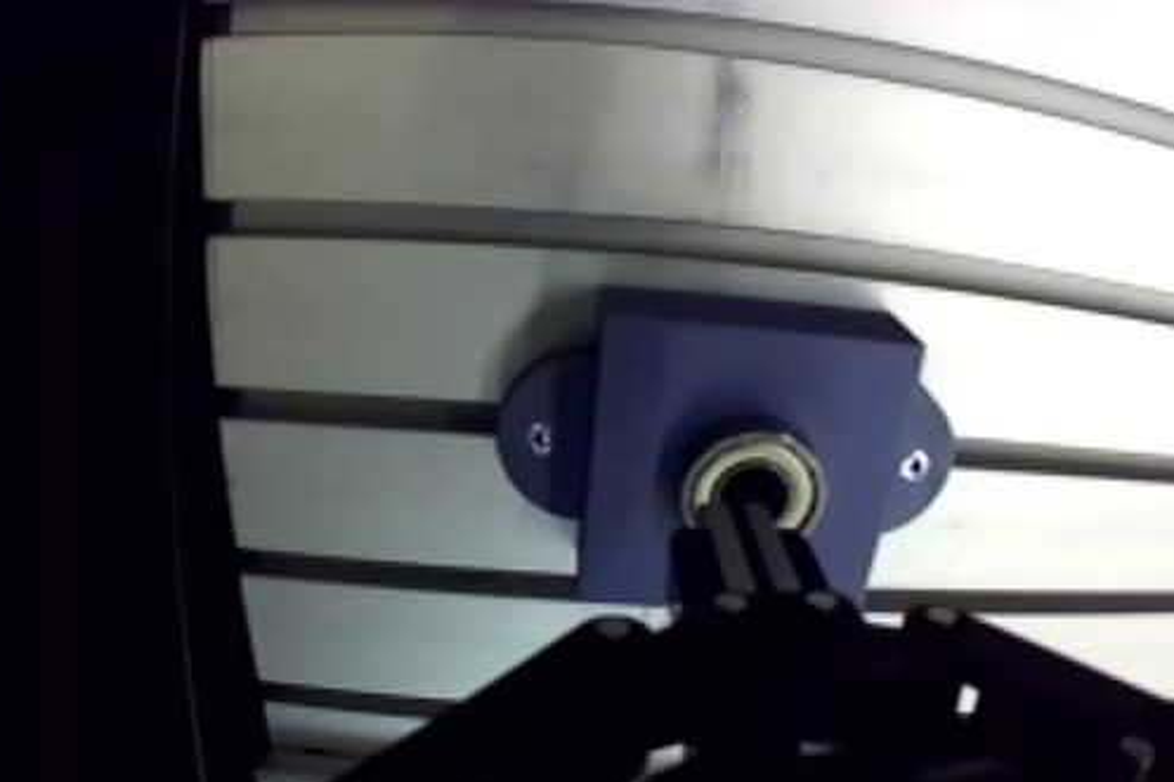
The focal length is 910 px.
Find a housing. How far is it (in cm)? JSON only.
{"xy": [759, 367], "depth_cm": 20.1}
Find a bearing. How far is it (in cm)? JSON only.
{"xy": [759, 454], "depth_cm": 20.1}
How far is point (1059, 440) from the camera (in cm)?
23.3
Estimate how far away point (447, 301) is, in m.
0.219
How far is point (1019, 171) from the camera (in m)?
0.201
